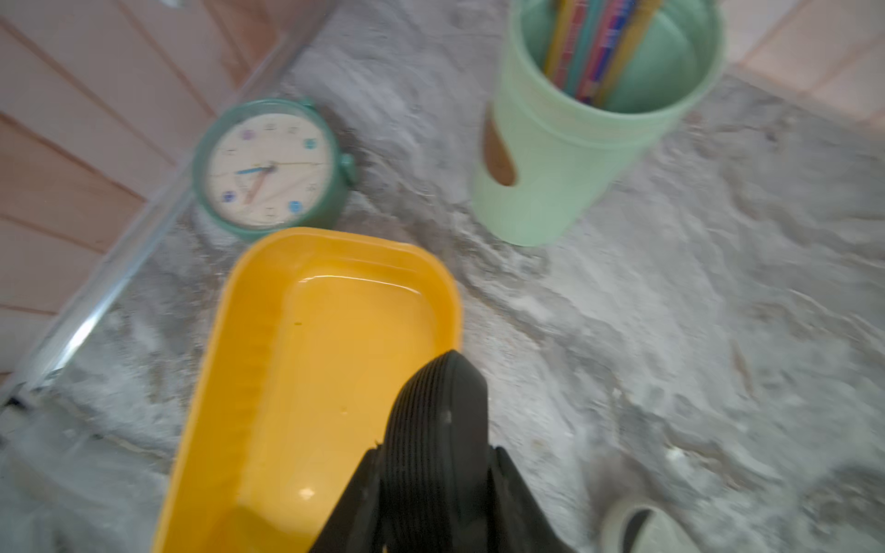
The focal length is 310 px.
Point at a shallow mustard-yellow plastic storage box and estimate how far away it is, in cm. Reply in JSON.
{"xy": [339, 309], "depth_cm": 27.4}
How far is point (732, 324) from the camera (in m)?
0.274
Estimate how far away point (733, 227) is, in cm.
29.3
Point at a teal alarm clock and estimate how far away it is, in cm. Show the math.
Location: (274, 175)
Endpoints: (193, 179), (350, 155)
Size in the image = √((350 - 193)² + (179 - 155)²) = 159 px
True size ≈ 13.2 cm
Distance = focal length · true size / size in the image = 310 · 13.2 / 159 = 25.7 cm
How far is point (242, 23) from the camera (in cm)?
34.5
